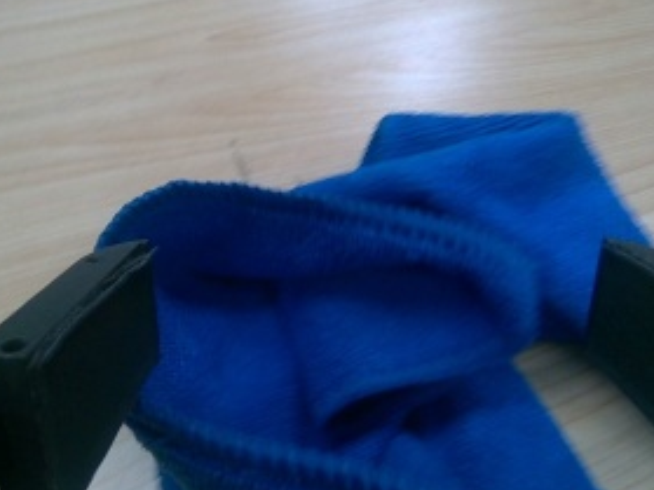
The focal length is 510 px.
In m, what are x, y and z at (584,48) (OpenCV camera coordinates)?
(0.138, -0.106, 0.272)

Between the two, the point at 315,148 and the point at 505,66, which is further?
the point at 505,66

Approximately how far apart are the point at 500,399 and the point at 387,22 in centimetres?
21.4

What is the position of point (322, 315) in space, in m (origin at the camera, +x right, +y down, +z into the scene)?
(-0.001, 0.020, 0.144)

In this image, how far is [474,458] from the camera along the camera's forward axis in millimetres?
132

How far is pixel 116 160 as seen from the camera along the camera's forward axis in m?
0.212

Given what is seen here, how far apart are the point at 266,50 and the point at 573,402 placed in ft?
0.691

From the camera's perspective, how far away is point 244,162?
0.702 feet

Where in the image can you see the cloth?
[371, 341]

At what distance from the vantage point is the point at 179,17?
0.277 metres

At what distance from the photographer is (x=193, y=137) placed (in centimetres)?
22.2

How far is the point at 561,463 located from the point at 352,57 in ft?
0.670

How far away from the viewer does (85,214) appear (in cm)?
19.5

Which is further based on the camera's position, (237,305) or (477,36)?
(477,36)

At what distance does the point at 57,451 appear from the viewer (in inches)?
2.50

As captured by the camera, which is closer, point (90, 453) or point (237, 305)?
point (90, 453)

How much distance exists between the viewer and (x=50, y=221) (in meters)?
0.192

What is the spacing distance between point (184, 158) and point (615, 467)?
7.39 inches
